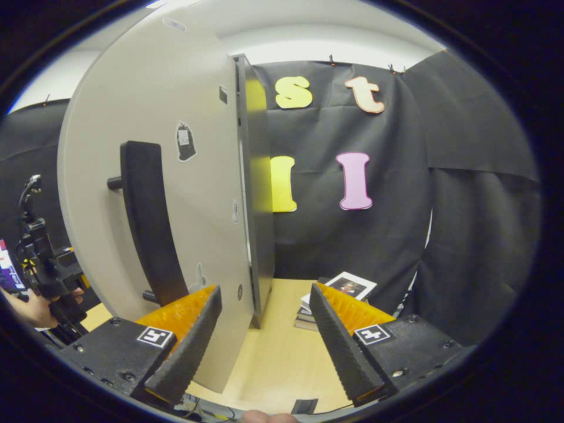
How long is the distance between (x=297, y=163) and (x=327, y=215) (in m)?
0.326

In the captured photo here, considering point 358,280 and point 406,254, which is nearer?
point 358,280

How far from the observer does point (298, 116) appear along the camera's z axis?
2.794 feet

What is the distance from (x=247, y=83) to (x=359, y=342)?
0.534 meters

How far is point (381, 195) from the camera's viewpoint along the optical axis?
2.782ft

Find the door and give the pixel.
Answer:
[158, 194]

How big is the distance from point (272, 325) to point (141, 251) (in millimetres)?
626

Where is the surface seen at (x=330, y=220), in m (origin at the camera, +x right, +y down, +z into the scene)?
(0.240, 0.046, 0.912)

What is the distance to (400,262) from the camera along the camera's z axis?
0.920 metres

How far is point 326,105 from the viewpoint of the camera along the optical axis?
79.0 centimetres

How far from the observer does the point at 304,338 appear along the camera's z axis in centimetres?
47.8

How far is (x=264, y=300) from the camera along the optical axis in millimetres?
527

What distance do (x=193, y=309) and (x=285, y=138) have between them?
37.02 inches

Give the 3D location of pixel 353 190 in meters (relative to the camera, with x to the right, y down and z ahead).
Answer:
(0.348, -0.117, 0.860)

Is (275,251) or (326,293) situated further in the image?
(275,251)

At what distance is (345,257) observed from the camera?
3.113ft

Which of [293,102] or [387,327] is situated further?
[293,102]

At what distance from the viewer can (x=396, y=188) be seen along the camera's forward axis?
0.827 m
